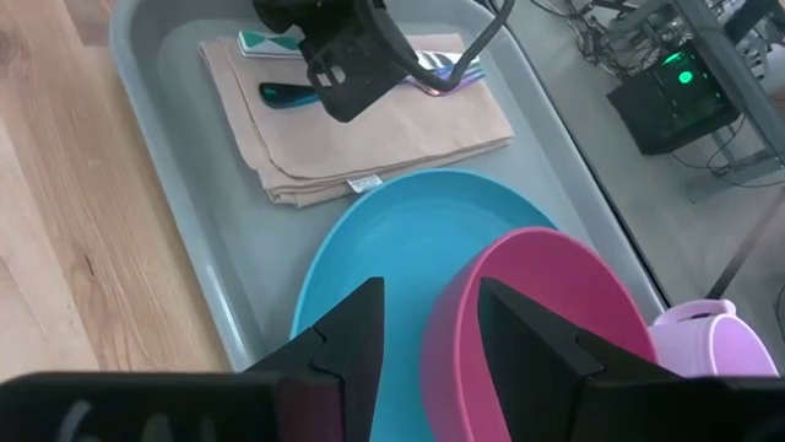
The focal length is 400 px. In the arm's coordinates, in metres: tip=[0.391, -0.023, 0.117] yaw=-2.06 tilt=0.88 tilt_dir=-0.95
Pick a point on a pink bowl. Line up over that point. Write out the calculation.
Pink bowl: at (552, 295)
Spot straight below the gripper: (298, 339)
Gap right in the picture ~ 0.141 m
Gap up in the picture ~ 0.030 m
Picture right, in the arm's axes = (cos(yaw), sin(yaw)) = (cos(-2.06), sin(-2.06)) = (-0.470, -0.883)
Picture up, in the arm's axes = (-sin(yaw), cos(yaw)) = (0.883, -0.470)
Move = gap right * picture right + gap up * picture up = 0.141 * (-0.470, -0.883) + 0.030 * (0.883, -0.470) = (-0.040, -0.139) m
Goal = tip + move = (0.391, -0.023) + (-0.040, -0.139) = (0.351, -0.162) m
Length of the move = sqrt((-0.040)**2 + (-0.139)**2) = 0.145 m
Lined up before the move (within 0.02 m)? 0.145 >= 0.02, so no
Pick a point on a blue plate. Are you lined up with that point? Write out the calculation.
Blue plate: at (369, 247)
Spot straight below the gripper: (298, 339)
Gap right in the picture ~ 0.036 m
Gap up in the picture ~ 0.056 m
Picture right, in the arm's axes = (cos(yaw), sin(yaw)) = (cos(-2.06), sin(-2.06)) = (-0.470, -0.883)
Picture up, in the arm's axes = (-sin(yaw), cos(yaw)) = (0.883, -0.470)
Move = gap right * picture right + gap up * picture up = 0.036 * (-0.470, -0.883) + 0.056 * (0.883, -0.470) = (0.033, -0.058) m
Goal = tip + move = (0.391, -0.023) + (0.033, -0.058) = (0.424, -0.081) m
Length of the move = sqrt(0.033**2 + (-0.058)**2) = 0.067 m
Lined up (within 0.02 m)? 0.067 >= 0.02, so no
